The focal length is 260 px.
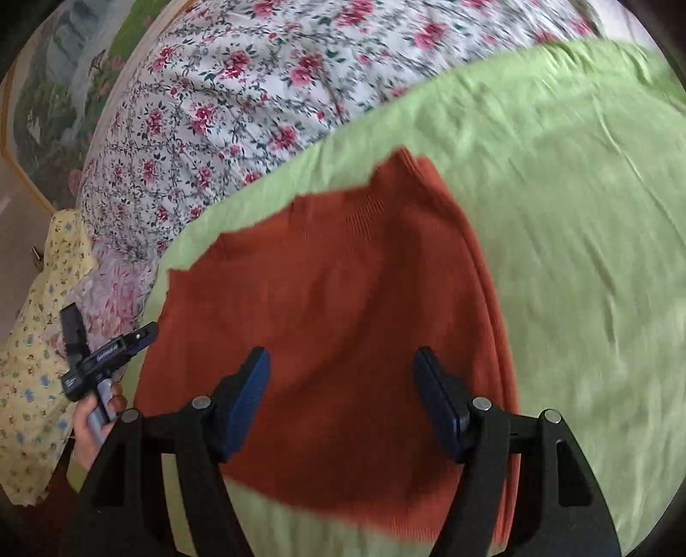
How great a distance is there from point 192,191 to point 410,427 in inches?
20.33

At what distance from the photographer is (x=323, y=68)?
25.9 cm

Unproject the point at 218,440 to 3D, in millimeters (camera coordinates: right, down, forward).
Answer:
(-36, 46, 62)

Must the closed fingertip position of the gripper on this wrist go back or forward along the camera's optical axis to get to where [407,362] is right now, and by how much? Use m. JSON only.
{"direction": "forward", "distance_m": 0.020}

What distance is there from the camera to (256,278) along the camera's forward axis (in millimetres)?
299

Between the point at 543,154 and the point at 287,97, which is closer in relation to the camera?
the point at 543,154

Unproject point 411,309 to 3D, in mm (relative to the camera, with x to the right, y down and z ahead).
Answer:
(44, 15, 159)

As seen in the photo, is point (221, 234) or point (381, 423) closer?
point (381, 423)

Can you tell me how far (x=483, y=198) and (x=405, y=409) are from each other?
0.526 ft

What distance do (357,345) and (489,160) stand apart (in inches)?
7.62

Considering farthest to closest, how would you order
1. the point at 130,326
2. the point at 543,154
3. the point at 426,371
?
the point at 130,326
the point at 543,154
the point at 426,371

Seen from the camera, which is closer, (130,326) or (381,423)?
(381,423)

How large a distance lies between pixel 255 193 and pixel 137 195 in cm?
30.9

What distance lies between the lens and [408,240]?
0.180 meters

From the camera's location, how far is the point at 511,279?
135 mm

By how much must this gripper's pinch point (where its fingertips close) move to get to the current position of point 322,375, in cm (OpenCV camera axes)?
(-1.4, 3.0, 5.3)

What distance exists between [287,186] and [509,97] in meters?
0.319

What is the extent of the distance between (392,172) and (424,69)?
202 millimetres

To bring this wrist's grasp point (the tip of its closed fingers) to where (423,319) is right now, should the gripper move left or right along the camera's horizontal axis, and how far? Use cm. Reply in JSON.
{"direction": "right", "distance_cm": 4.8}

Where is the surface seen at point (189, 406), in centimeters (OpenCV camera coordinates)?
(-4.9, 4.0, 6.9)

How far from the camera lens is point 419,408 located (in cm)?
13.4

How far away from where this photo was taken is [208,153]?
36.2 cm

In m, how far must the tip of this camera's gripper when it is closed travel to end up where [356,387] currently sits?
0.046

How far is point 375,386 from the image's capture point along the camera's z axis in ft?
0.511

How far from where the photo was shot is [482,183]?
18.1 centimetres

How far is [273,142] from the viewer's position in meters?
0.356

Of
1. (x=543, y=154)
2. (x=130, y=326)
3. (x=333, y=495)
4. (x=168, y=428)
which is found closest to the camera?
(x=168, y=428)
